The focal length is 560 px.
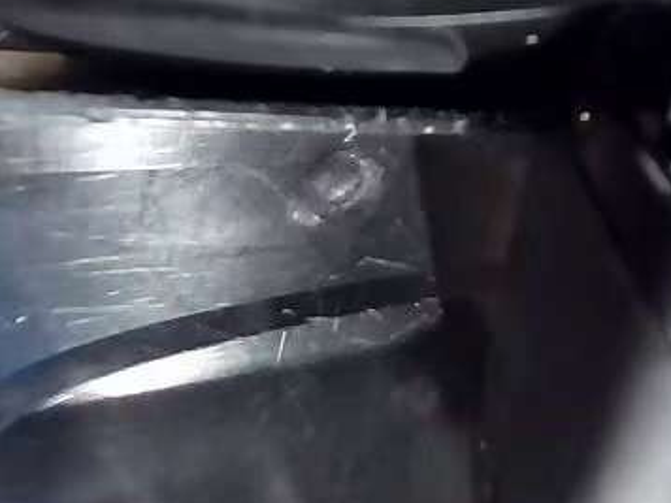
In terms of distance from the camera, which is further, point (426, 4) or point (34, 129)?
point (34, 129)

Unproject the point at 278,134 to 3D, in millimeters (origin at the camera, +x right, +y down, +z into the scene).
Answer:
(-8, -17, 83)

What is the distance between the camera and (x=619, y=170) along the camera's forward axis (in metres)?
0.048

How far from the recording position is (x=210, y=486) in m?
0.109

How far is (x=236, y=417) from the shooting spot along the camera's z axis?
107 mm

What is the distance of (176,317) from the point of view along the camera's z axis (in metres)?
0.097

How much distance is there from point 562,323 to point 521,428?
1.7 cm

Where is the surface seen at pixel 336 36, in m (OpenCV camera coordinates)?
(0.000, -0.021, 0.055)

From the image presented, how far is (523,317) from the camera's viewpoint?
0.220 feet

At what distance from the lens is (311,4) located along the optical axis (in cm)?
5.0

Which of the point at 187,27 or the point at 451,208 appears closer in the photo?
the point at 187,27

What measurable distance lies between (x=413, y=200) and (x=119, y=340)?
0.052 metres

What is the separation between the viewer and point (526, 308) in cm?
6.6

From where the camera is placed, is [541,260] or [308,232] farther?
[308,232]

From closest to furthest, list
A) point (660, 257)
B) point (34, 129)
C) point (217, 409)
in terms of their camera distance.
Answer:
point (660, 257) < point (34, 129) < point (217, 409)

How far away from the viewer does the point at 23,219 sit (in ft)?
0.308

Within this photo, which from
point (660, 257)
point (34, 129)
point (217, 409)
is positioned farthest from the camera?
point (217, 409)

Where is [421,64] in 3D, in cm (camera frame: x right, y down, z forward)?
(0.9, -2.0, 6.0)

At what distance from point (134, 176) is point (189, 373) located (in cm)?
3.8

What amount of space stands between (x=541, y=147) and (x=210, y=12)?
0.130 feet

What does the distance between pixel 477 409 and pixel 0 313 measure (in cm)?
8.7

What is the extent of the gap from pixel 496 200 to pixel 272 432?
61 mm

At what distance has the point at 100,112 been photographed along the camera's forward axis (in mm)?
70
